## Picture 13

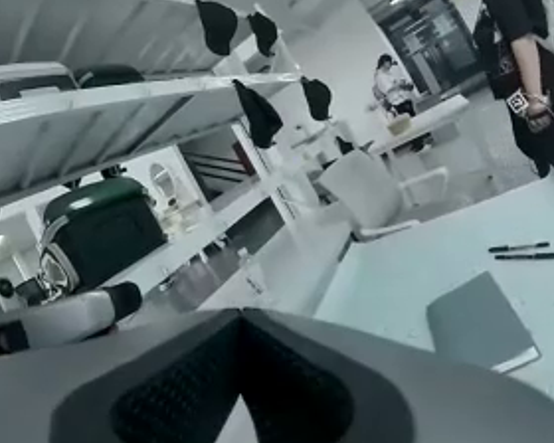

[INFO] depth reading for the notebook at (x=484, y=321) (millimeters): 480
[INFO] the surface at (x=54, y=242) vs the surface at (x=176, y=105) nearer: surface at (x=54, y=242)
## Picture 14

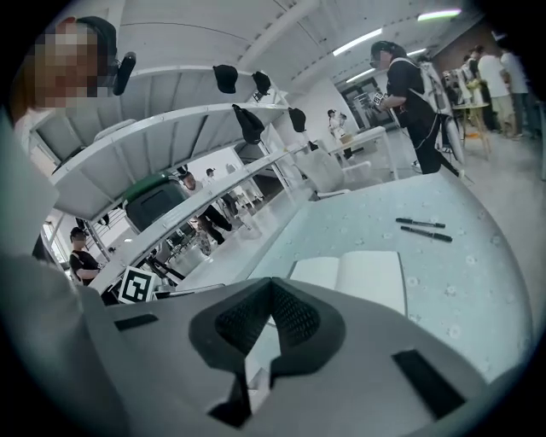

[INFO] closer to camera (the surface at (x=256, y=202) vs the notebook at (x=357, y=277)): notebook at (x=357, y=277)
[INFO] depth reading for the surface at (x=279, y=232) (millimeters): 739
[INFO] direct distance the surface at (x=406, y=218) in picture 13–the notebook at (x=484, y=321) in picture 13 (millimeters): 1189
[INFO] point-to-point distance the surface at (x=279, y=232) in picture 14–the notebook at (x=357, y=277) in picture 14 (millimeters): 522
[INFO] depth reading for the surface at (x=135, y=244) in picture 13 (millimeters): 727
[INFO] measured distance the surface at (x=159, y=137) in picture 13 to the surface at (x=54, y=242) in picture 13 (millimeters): 863
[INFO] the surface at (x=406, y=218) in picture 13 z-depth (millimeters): 1602
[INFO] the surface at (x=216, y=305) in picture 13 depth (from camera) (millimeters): 1303
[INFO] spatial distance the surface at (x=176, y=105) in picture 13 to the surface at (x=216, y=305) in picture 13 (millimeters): 858
